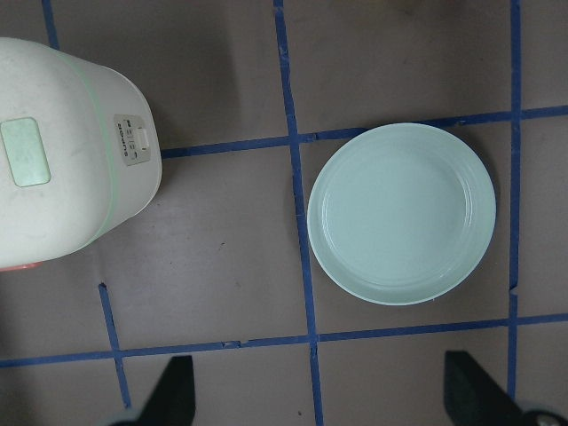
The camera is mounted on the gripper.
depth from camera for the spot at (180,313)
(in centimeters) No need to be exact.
50 cm.
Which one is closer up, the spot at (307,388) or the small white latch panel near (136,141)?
The small white latch panel near (136,141).
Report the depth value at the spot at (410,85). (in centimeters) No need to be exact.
44 cm.
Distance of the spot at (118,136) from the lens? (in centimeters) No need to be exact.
33 cm.
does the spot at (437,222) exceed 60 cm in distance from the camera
No.
